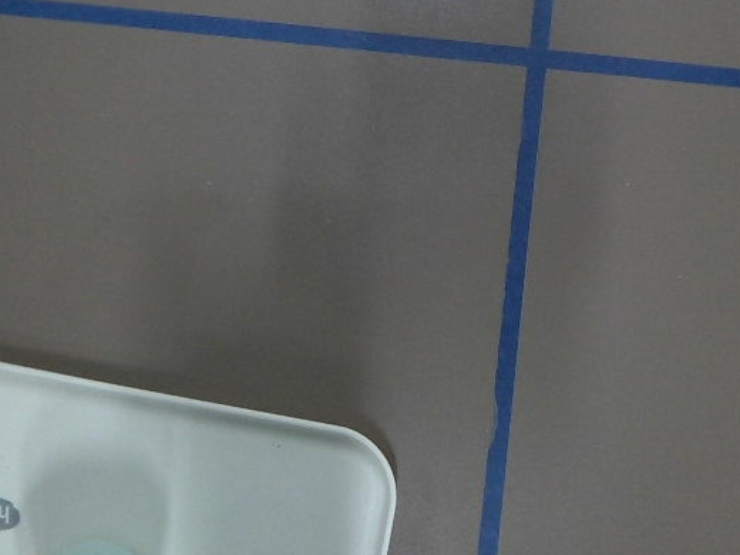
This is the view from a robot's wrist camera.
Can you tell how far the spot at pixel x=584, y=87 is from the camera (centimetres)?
34.2 cm

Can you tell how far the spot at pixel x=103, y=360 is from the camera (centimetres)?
35.4 cm

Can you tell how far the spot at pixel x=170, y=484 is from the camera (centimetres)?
34.7 cm

